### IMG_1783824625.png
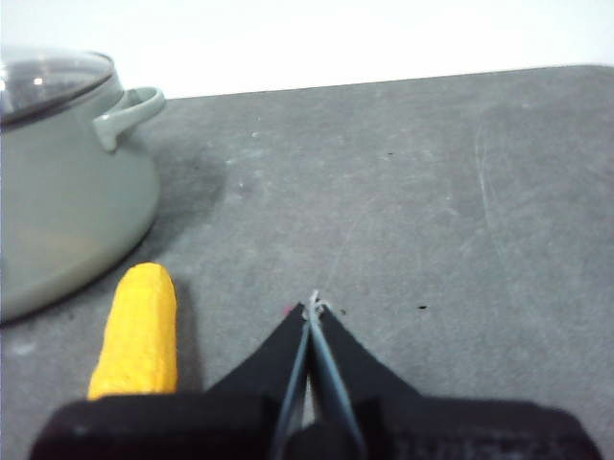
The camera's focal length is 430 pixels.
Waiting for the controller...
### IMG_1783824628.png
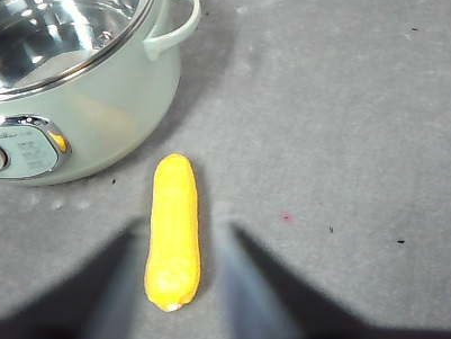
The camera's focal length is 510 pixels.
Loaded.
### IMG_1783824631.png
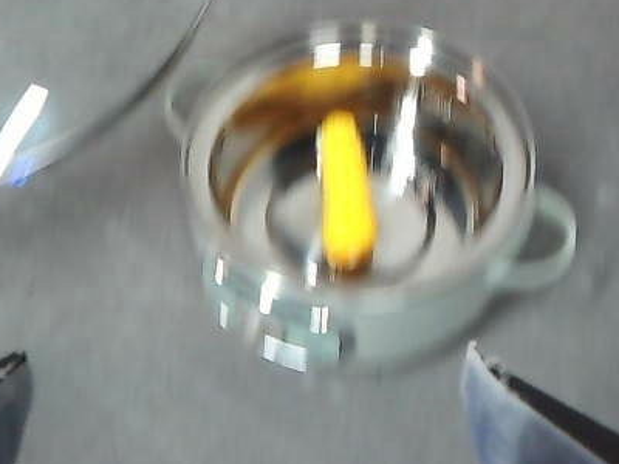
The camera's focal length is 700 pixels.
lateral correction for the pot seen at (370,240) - Right.
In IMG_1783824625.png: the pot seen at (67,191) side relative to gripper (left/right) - Left.
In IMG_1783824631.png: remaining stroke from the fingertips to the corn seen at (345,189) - 40 centimeters.
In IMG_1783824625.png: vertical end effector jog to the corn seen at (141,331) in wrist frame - 7 centimeters down.
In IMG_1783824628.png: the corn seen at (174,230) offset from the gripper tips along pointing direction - 22 centimeters.
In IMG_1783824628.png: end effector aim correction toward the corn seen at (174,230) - 1 centimeter left / 14 centimeters down.
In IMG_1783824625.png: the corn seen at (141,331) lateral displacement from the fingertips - 10 centimeters left.
